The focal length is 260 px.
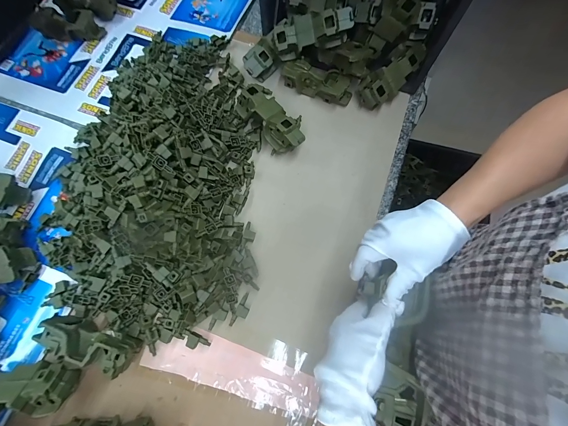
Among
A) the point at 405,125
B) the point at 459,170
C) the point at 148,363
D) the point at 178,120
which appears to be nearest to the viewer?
the point at 148,363

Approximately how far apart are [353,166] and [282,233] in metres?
0.239

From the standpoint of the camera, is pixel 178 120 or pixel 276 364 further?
pixel 178 120

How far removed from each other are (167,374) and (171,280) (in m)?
0.189

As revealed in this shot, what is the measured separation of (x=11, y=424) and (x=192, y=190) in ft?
1.770

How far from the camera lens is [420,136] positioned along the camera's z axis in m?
1.421

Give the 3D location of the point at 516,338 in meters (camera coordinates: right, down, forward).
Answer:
(0.150, 0.081, 0.167)

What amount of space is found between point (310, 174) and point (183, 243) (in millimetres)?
324

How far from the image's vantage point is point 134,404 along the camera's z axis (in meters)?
0.483

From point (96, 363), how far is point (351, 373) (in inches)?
18.07

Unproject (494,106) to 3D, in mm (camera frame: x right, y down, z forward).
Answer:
(1019, -513, 1255)

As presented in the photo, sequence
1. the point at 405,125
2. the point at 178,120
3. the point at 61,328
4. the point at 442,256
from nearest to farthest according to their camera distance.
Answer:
1. the point at 442,256
2. the point at 61,328
3. the point at 178,120
4. the point at 405,125

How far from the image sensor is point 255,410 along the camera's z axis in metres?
0.482

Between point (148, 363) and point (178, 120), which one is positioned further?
point (178, 120)

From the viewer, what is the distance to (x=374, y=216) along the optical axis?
1.982 ft

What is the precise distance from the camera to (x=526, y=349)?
0.161 m

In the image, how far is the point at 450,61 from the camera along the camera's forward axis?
126.7 centimetres

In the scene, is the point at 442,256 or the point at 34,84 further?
the point at 34,84

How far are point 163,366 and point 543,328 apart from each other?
1.862 ft

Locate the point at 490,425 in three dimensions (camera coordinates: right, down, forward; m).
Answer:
(0.128, 0.132, 0.161)

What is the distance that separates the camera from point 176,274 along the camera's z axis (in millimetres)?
494

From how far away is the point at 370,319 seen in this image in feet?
0.897

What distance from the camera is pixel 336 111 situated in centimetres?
67.3
